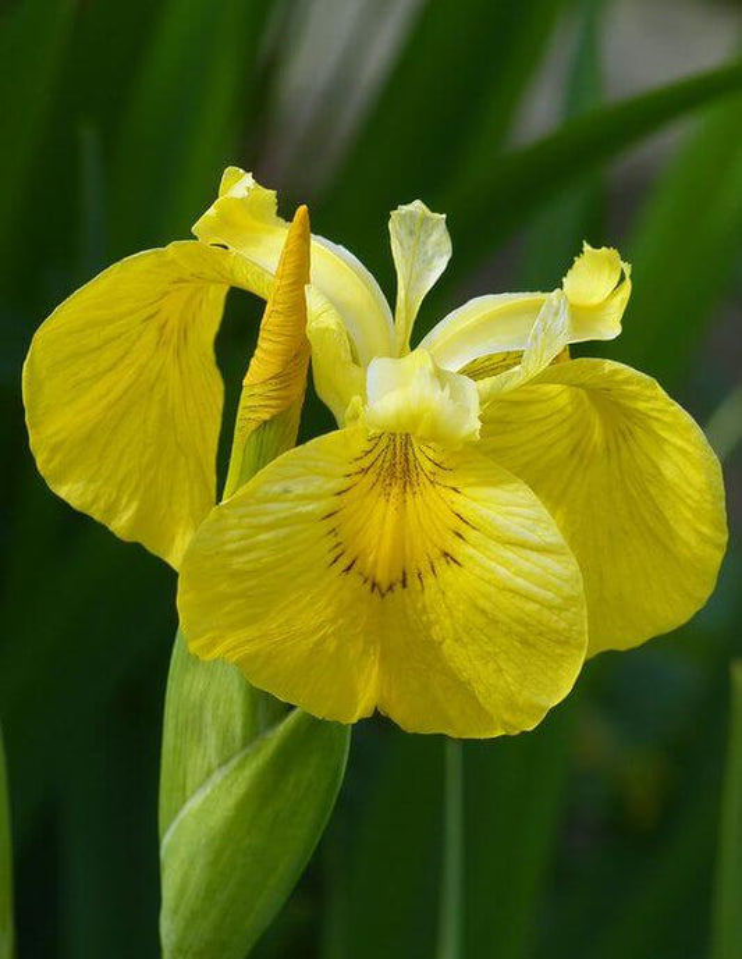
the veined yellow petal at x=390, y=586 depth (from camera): 9.5 inches
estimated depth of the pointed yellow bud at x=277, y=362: 9.8 inches
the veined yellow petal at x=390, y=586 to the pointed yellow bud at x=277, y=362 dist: 1.1 inches
